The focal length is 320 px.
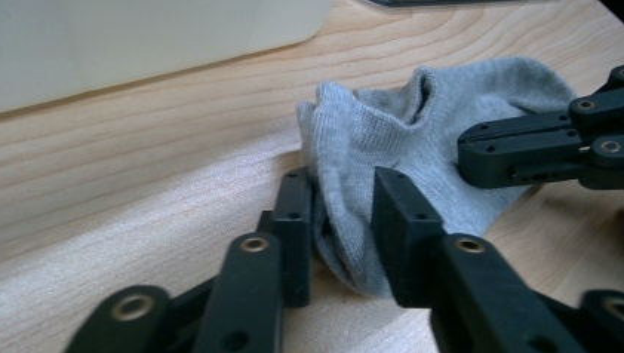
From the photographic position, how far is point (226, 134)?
0.384 feet

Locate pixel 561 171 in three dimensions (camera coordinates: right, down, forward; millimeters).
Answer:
(82, -2, 106)

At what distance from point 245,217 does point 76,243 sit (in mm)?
46

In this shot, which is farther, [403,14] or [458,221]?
[403,14]

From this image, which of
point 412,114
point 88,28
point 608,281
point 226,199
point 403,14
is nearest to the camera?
point 88,28

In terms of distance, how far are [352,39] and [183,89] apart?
96 mm

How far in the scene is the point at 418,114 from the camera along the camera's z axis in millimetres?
129

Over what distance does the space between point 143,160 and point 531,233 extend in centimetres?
16.7

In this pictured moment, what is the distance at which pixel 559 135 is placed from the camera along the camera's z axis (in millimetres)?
107

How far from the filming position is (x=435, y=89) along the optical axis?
135 mm

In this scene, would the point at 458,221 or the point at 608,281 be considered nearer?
the point at 458,221

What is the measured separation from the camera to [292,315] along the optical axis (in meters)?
0.096

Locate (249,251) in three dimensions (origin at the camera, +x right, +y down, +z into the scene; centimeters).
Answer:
(-1.3, 1.5, 6.5)

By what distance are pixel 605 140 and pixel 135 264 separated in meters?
0.149

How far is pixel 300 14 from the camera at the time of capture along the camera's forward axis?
13.1cm

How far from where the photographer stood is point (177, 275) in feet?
0.296

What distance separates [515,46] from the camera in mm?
240

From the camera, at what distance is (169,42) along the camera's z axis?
10.2 cm

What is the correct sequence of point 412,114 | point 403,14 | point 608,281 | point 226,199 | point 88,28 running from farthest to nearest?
point 403,14
point 608,281
point 412,114
point 226,199
point 88,28

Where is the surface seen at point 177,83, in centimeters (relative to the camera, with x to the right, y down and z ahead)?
(-5.0, -3.5, 12.0)

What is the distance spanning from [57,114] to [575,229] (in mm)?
229

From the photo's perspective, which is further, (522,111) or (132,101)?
(522,111)

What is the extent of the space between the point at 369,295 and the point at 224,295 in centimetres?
6.3
